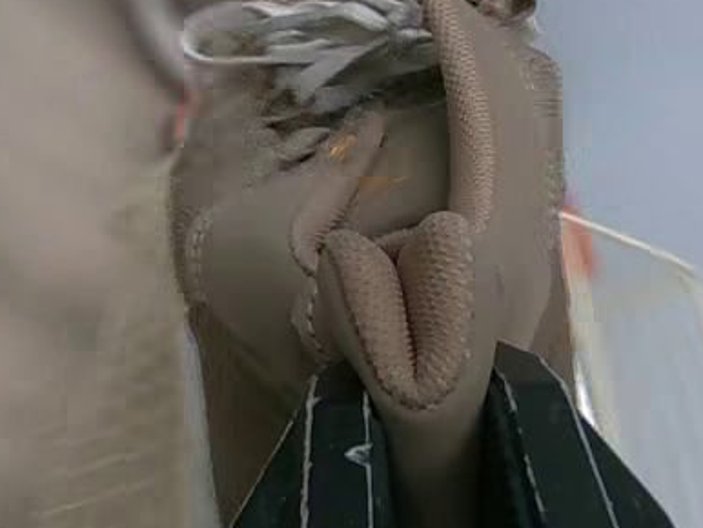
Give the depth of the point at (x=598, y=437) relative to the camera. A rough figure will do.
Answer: 67 mm.
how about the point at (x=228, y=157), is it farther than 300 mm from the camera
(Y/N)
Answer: N.
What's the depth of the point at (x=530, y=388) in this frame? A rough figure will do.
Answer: 72 mm.
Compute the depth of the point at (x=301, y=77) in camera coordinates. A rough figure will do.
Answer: 126 mm.
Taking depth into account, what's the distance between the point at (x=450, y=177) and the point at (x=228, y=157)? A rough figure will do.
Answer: 46 mm.
